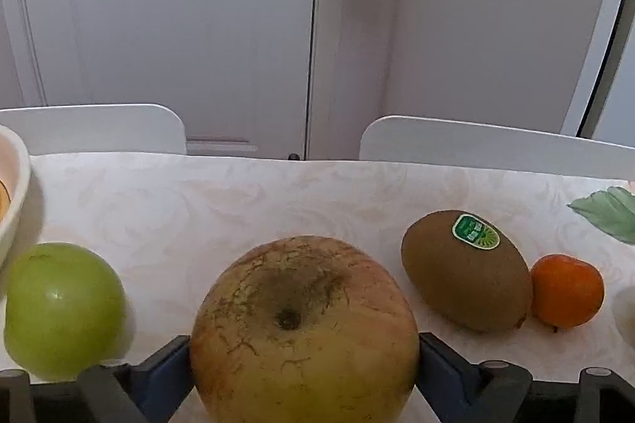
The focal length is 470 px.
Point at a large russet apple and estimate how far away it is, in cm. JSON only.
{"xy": [306, 341], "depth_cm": 11.7}
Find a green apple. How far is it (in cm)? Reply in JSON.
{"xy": [65, 313], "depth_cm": 14.6}
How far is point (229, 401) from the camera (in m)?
0.119
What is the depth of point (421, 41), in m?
0.794
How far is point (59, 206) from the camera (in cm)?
24.4
